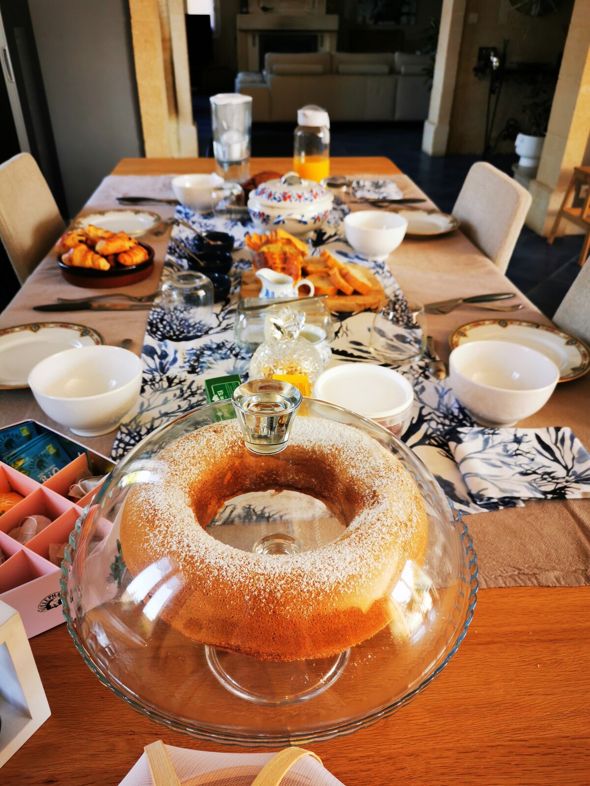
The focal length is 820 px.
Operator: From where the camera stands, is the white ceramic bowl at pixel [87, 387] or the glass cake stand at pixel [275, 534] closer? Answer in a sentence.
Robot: Of the white ceramic bowl at pixel [87, 387] and the glass cake stand at pixel [275, 534], the lower depth value goes to the glass cake stand.
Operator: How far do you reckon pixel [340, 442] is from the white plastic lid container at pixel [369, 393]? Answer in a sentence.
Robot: The direct distance between pixel [340, 442] and the white plastic lid container at pixel [369, 393] works out to 25.3 centimeters.
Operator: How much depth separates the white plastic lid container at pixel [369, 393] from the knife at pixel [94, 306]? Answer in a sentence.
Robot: The knife at pixel [94, 306] is farther from the camera than the white plastic lid container at pixel [369, 393] by 32.0 centimeters.
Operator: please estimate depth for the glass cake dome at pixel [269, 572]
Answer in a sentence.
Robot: The glass cake dome at pixel [269, 572] has a depth from the camera of 66.7 centimeters.
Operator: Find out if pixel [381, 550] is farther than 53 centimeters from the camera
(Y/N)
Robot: Y
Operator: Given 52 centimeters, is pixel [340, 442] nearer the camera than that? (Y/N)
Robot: N
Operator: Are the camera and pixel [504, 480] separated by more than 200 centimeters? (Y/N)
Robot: N
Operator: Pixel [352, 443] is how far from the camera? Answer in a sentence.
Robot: The camera is separated from pixel [352, 443] by 78.1 centimeters.
